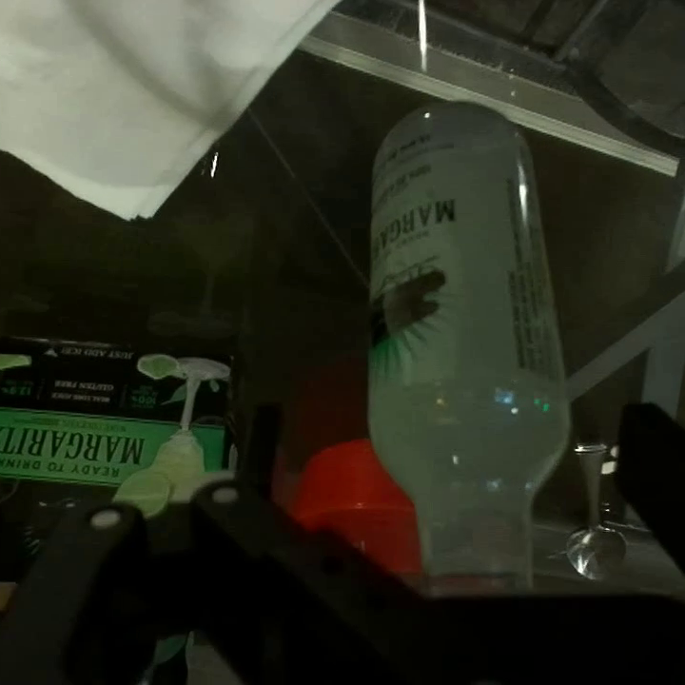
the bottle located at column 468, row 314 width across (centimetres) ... 4.3
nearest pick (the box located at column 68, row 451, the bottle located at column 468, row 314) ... bottle
